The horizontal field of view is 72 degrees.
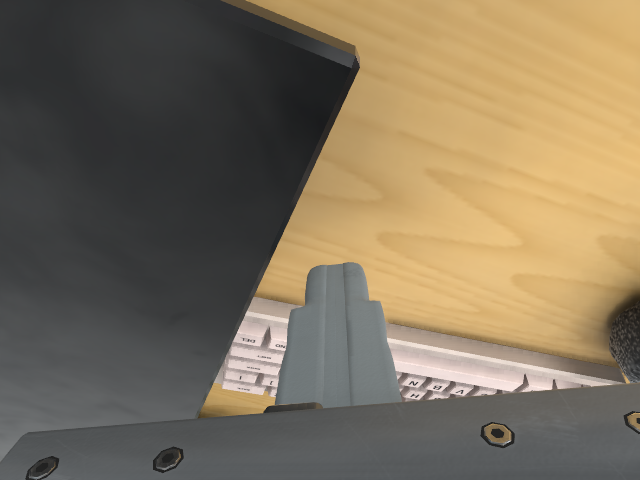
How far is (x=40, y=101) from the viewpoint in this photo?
9.4 centimetres

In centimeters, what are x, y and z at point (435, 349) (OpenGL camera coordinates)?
(8.0, -7.6, -30.4)

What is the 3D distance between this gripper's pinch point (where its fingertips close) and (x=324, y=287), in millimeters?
22

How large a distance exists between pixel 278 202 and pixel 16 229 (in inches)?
3.02

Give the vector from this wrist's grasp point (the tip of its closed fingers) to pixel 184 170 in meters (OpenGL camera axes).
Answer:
(-0.039, 0.034, 0.058)

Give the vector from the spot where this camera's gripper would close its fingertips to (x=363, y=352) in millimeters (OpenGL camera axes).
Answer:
(4, -10, 56)

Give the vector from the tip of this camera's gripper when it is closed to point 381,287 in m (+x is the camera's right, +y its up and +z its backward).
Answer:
(0.033, -0.013, -0.117)

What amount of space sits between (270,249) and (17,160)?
6.6 centimetres

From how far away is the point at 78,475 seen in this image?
0.068 metres

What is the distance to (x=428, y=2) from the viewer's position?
15.8 cm

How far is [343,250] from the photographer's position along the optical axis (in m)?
0.257

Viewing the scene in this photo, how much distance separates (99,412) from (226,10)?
0.701ft

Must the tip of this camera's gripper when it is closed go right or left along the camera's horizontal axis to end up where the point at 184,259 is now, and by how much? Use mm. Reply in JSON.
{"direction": "left", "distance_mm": 47}

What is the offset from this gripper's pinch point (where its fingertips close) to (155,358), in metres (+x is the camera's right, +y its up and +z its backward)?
(-0.073, -0.030, -0.013)

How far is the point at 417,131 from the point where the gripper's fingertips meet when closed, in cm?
8.3

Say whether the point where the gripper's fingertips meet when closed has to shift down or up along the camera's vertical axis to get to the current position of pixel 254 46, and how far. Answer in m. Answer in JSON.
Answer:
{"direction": "up", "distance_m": 0.054}

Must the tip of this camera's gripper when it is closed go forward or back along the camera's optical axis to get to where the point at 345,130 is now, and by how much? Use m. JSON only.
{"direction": "forward", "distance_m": 0.035}

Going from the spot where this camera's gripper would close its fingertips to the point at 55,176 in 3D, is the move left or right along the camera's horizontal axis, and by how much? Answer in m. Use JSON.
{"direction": "left", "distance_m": 0.072}

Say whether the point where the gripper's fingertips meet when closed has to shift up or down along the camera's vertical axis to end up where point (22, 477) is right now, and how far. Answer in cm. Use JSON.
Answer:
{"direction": "down", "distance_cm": 2.0}

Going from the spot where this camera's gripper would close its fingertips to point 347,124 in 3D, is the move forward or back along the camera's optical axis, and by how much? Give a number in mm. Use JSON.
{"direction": "forward", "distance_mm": 33}
